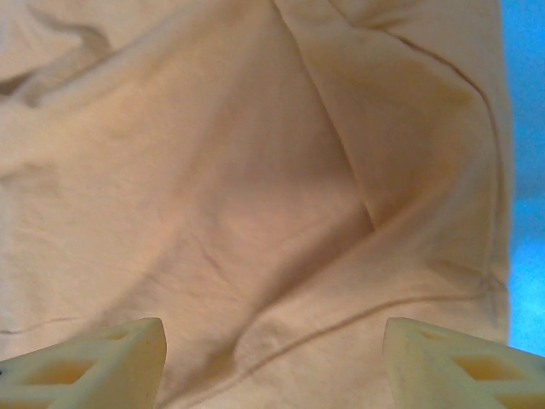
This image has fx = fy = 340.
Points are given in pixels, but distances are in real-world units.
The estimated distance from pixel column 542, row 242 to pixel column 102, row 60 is 8 inches.
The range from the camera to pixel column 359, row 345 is 5 inches.
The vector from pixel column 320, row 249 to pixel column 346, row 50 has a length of 3 inches.
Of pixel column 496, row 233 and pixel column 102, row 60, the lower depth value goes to pixel column 496, row 233.
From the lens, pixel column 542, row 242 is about 5 inches away.
